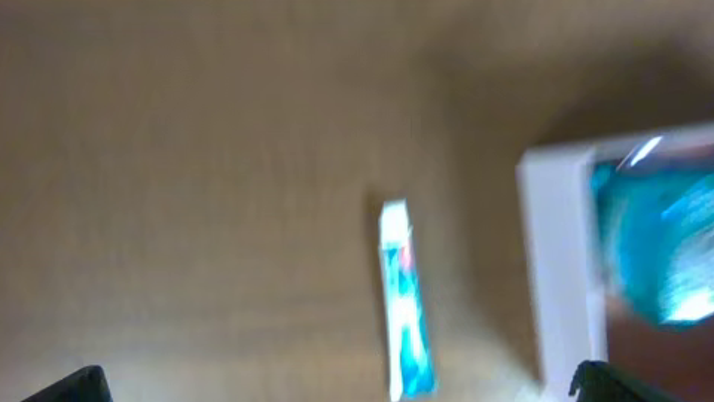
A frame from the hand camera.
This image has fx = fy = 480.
From the lens, the spot at pixel (55, 270) is about 35.4 cm away.
Along the optical axis, the spot at pixel (51, 143) is offset behind the spot at pixel (650, 192) by 9.1 cm.
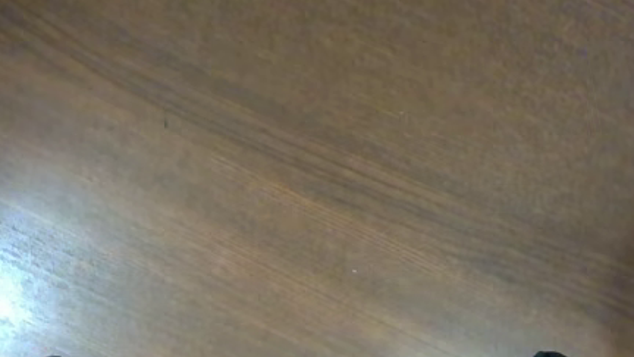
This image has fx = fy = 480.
From the lens, the spot at pixel (72, 132) is about 31.8 cm away.
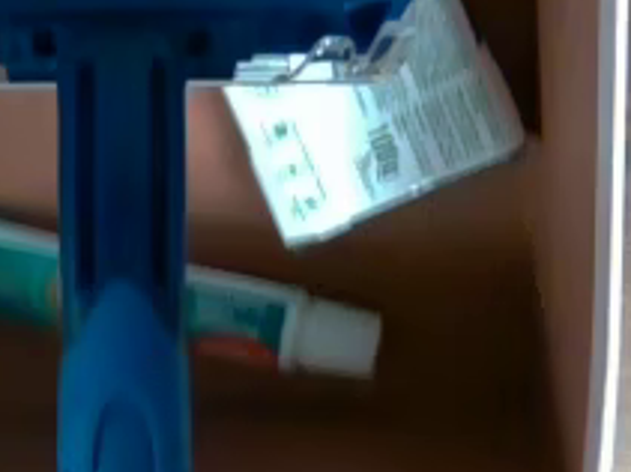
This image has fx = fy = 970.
From the lens, the spot at pixel (159, 252) is about 6.8 cm away.
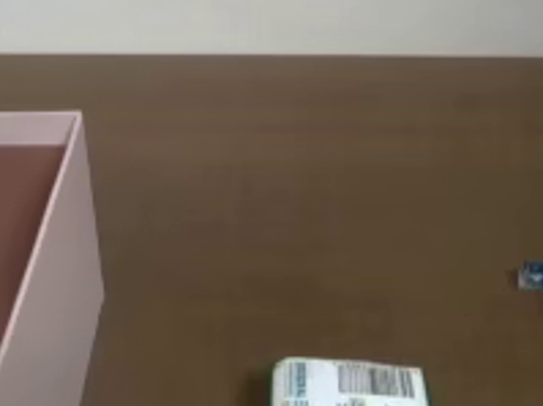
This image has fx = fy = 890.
From the lens, the spot at pixel (151, 47) is about 62.8 cm away.
